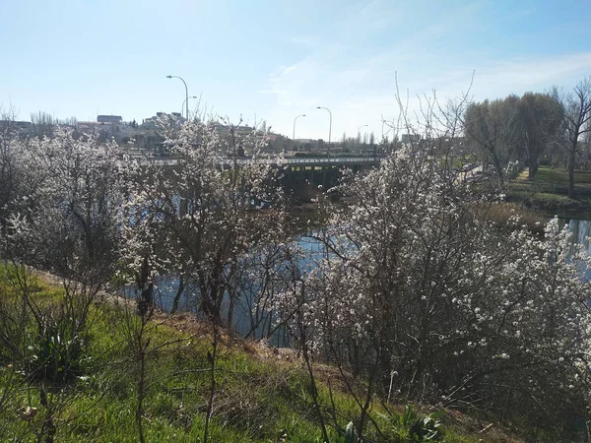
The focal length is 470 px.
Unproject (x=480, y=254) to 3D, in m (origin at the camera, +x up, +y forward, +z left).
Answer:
(-0.68, 9.73, -3.82)

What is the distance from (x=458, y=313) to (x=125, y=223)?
12.4 metres

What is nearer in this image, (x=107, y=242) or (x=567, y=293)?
(x=567, y=293)

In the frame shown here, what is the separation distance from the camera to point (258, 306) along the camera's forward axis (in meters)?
15.0

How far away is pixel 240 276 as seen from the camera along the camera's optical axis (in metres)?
15.0

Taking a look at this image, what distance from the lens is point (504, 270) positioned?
32.5 feet

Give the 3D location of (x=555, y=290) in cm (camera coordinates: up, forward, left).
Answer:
(-153, 1037, -572)

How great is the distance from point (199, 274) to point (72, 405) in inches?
348

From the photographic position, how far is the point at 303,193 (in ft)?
133

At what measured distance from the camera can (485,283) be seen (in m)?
9.35

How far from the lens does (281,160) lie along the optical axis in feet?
58.8

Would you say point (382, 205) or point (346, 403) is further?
point (382, 205)

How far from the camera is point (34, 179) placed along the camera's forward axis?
2161 centimetres

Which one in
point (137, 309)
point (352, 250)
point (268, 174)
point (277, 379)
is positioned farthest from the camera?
point (268, 174)

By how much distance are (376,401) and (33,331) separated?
4.12 meters

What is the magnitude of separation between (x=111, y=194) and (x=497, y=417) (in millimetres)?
15481

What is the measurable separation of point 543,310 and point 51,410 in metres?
10.2

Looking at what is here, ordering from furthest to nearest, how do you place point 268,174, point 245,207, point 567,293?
point 268,174
point 245,207
point 567,293

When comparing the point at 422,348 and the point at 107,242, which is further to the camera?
the point at 107,242

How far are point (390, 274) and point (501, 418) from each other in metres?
3.24

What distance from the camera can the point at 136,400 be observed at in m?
4.14

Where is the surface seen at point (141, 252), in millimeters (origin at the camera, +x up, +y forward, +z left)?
(-1041, 15781, 5173)

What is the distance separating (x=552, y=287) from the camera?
10320mm
